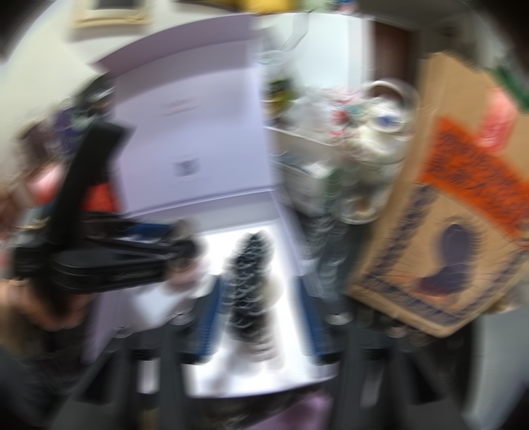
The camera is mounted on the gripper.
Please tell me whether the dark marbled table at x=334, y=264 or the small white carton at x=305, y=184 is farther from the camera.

The small white carton

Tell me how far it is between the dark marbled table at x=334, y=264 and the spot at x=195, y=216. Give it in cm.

19.3cm

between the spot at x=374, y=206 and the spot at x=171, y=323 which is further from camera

The spot at x=374, y=206

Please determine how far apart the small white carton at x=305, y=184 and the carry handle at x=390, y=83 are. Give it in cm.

23.4cm

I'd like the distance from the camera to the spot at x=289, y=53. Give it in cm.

59.7cm

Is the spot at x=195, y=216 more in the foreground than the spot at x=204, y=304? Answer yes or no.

No

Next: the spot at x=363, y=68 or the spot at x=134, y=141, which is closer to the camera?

The spot at x=134, y=141

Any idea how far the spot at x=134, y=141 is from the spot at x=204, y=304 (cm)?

24.5cm

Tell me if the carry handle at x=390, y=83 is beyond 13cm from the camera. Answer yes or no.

Yes

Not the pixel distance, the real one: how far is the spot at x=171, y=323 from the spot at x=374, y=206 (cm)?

29.1cm

